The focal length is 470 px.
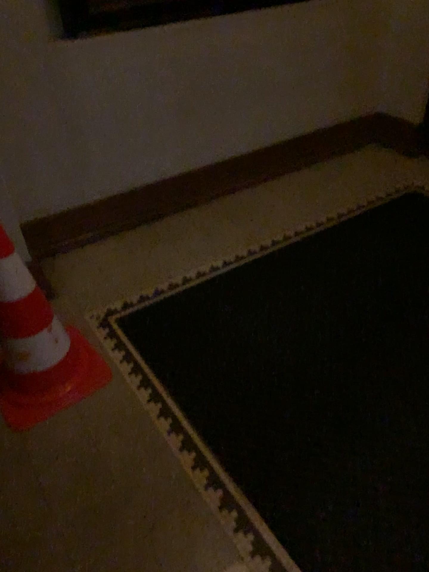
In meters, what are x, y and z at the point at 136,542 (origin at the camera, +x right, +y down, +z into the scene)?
(-0.22, 0.75, 1.34)

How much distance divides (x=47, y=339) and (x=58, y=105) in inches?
44.6

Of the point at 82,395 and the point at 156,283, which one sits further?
the point at 156,283

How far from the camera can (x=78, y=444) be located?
1605 millimetres

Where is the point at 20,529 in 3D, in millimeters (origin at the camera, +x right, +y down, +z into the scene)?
(-564, 728, 1378)

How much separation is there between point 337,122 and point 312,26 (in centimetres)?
70

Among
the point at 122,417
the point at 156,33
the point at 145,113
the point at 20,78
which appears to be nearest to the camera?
the point at 122,417

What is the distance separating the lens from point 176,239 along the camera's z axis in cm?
260

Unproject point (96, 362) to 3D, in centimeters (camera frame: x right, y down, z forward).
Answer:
(-47, 33, 189)

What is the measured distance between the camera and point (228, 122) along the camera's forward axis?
2.75 m

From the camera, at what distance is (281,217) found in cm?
274

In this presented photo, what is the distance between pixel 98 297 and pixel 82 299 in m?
0.07

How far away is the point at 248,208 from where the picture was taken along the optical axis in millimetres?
2820

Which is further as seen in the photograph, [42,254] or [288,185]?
[288,185]

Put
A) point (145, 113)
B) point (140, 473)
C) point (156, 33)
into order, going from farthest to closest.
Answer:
point (145, 113)
point (156, 33)
point (140, 473)

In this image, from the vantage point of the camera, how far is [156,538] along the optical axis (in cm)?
135

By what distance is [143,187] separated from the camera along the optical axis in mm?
2637

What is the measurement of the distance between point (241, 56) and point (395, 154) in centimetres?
139

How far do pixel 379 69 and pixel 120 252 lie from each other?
217 cm

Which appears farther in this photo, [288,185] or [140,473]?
[288,185]

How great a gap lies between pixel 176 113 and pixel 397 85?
63.6 inches

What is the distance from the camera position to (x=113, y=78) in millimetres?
2238

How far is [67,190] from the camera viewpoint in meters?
2.39
